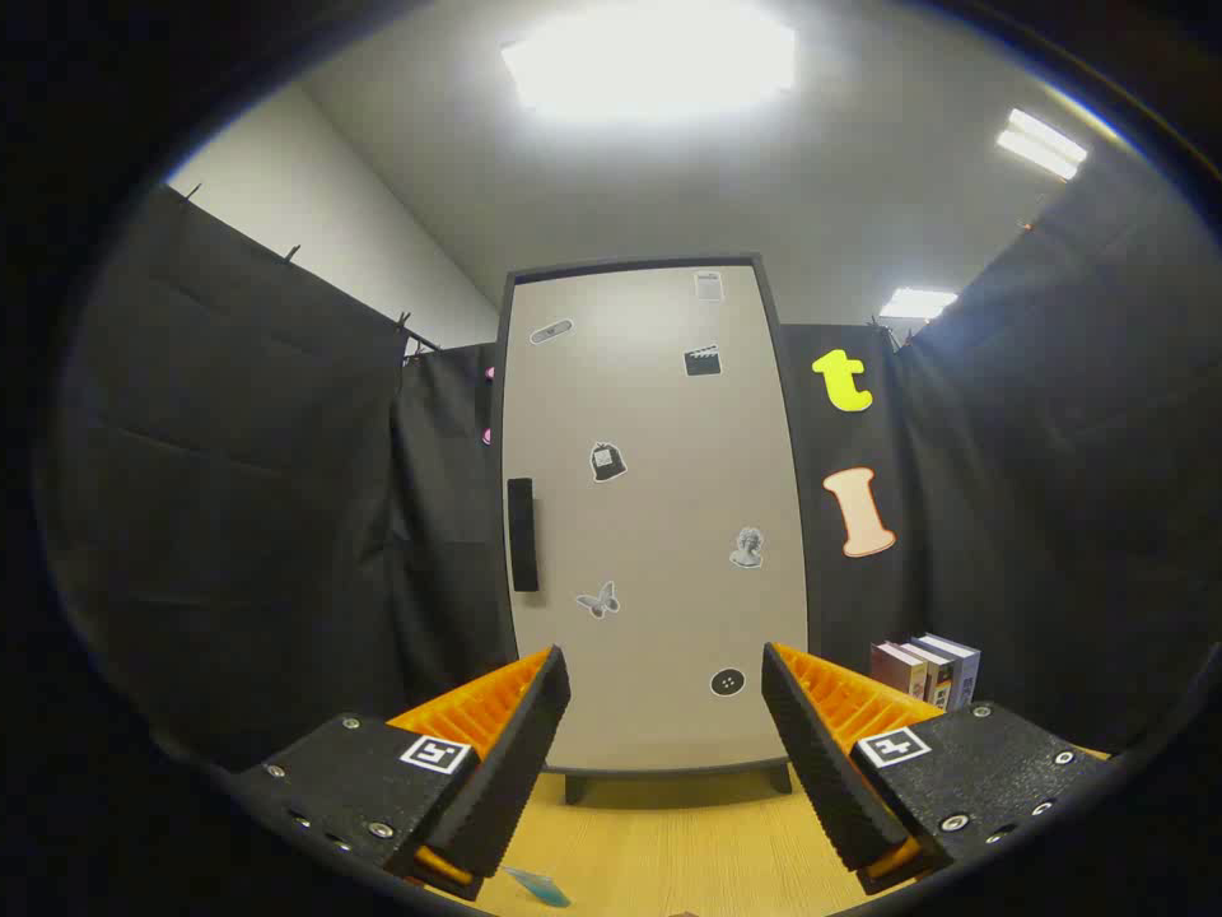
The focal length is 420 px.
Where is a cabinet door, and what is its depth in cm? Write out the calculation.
Position in the image: (658, 510)
Edges: (509, 538), (800, 517)
Apparent size = sqrt((800 - 509)^2 + (538 - 517)^2) = 292 px
Actual size ≈ 32.8 cm
Distance from the camera = focal length * actual size / apparent size = 420 * 32.8 / 292 = 47.2 cm
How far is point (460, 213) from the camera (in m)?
1.540
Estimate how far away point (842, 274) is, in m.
2.306
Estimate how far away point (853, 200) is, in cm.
159.8
